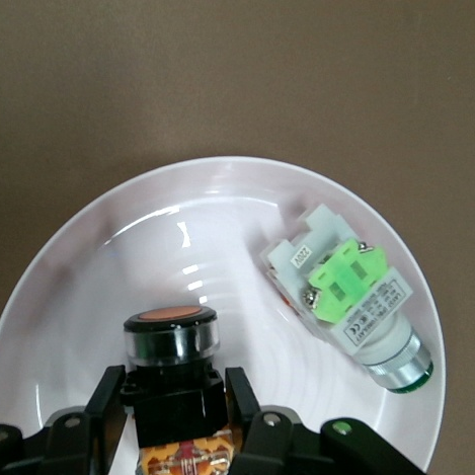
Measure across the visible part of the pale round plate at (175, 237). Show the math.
Actual span ≈ 16.8 cm
Edges: (17, 286), (438, 321)
Apparent span = sqrt((438 - 17)^2 + (321 - 286)^2) = 422 px
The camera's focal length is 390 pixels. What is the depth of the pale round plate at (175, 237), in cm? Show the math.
Depth = focal length * actual span / apparent span = 390 * 16.8 / 422 = 15.5 cm
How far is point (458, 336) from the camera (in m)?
0.191
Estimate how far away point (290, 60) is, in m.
0.170
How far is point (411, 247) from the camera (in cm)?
18.5
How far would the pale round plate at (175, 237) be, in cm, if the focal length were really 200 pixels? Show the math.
Depth = focal length * actual span / apparent span = 200 * 16.8 / 422 = 8.0 cm
